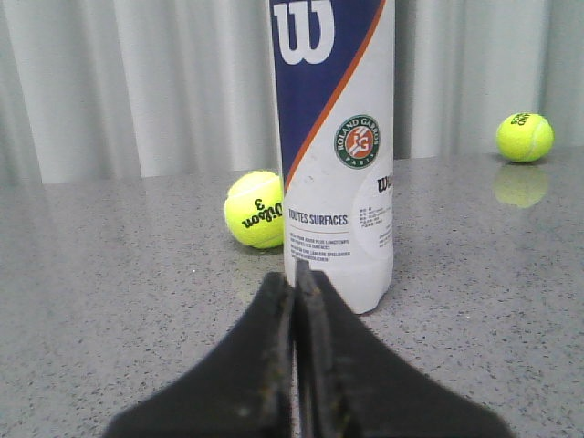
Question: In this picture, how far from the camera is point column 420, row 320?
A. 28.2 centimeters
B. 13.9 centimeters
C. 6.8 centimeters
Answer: A

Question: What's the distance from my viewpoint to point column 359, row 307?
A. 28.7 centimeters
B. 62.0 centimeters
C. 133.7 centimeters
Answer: A

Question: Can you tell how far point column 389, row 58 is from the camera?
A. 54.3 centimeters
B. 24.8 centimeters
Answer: B

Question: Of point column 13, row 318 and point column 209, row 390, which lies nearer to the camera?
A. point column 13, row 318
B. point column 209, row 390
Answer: B

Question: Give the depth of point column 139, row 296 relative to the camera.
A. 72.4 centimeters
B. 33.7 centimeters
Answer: B

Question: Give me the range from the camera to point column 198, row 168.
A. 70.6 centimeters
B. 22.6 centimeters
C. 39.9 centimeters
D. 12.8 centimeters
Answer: A

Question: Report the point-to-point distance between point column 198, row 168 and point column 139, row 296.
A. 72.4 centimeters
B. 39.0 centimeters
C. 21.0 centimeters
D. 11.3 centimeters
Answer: B

